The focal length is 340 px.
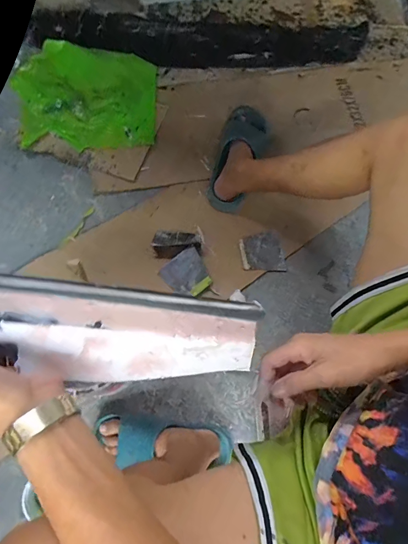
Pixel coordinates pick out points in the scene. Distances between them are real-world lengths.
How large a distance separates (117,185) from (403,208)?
0.63m

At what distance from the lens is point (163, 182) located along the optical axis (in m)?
0.87

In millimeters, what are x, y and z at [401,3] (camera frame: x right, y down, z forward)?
(623, -845, 1090)

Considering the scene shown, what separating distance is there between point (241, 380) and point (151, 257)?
34.2 cm

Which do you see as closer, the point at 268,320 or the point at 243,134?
the point at 268,320

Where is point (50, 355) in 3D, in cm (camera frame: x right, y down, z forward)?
(-14.2, 7.7, 32.0)

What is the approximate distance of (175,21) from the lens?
105.5cm

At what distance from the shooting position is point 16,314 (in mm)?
308

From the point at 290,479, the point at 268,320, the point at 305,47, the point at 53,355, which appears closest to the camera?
the point at 53,355

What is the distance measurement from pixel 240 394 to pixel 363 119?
2.610 ft

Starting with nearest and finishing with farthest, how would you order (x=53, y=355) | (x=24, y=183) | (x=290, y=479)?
(x=53, y=355) < (x=290, y=479) < (x=24, y=183)

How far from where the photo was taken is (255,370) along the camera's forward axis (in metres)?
0.74

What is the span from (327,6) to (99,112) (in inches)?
31.48

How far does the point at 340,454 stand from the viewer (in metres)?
0.36

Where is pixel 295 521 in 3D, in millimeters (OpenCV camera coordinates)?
(93, 254, 352)

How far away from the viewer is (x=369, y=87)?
975mm

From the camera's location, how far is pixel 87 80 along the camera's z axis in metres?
0.93

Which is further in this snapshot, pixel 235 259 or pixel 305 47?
pixel 305 47

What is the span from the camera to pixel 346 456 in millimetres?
343

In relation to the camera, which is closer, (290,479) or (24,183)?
(290,479)

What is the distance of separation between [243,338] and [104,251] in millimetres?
571

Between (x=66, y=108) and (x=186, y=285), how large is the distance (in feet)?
1.86

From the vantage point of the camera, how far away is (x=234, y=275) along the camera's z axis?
79.7 centimetres
